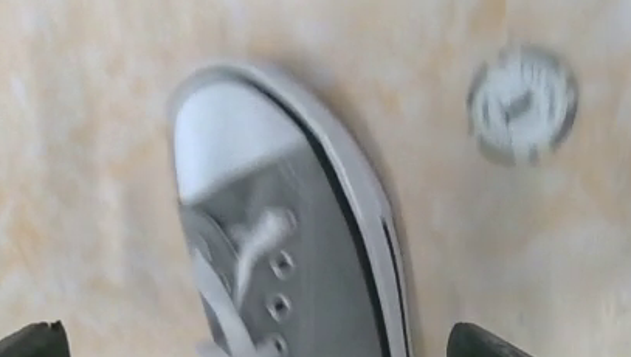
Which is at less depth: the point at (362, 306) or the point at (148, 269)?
The point at (362, 306)
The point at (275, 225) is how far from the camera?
25.7 cm
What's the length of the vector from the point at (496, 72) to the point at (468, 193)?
4.7 cm
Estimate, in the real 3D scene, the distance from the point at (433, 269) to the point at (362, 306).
3.5 cm
